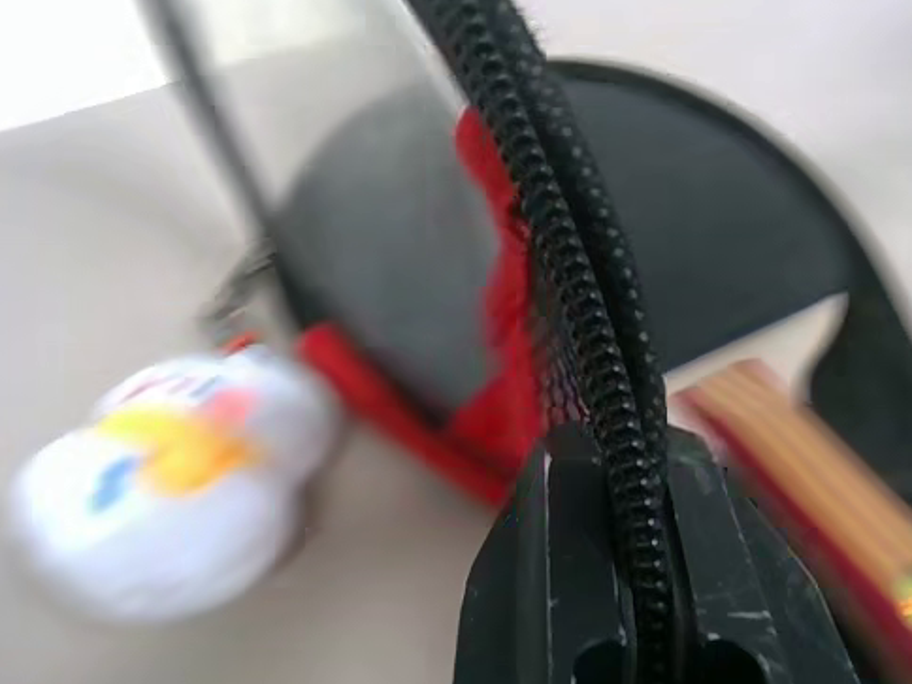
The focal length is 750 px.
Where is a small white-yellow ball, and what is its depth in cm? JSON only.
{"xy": [161, 483], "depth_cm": 15.9}
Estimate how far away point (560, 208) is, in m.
0.062
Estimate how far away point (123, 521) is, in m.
0.154
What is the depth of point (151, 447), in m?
0.163
